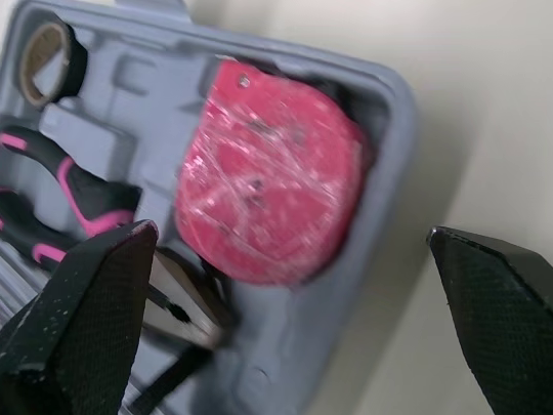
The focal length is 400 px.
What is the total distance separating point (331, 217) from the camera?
0.101m

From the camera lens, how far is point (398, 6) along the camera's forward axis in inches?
4.55

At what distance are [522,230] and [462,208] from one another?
0.014 metres

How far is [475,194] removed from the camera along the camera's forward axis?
0.103m

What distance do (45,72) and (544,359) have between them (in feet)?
0.698

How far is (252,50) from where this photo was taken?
0.394 feet

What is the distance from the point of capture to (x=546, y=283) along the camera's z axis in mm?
67

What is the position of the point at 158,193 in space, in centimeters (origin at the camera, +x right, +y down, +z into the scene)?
(-4.4, -0.5, 14.7)

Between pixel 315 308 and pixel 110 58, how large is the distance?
0.470 ft

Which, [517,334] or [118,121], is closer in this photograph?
[517,334]

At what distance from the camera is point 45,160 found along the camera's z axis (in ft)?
0.551

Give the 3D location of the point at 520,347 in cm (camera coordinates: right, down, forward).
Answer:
(4.1, 2.4, 6.8)

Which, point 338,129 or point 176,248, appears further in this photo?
point 176,248

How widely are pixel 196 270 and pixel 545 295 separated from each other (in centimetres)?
9.8

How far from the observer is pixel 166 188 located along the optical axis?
14.3 centimetres

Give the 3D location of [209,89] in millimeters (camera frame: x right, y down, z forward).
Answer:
(-23, -41, 139)

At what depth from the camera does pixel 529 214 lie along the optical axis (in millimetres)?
98

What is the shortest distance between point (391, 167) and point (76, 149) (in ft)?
0.425

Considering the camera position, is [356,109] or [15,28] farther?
[15,28]

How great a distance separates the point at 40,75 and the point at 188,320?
14.4 centimetres

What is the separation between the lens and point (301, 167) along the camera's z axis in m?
0.106

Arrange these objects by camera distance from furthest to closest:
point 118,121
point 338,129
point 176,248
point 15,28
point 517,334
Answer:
point 15,28, point 118,121, point 176,248, point 338,129, point 517,334

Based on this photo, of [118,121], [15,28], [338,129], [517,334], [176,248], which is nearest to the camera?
[517,334]
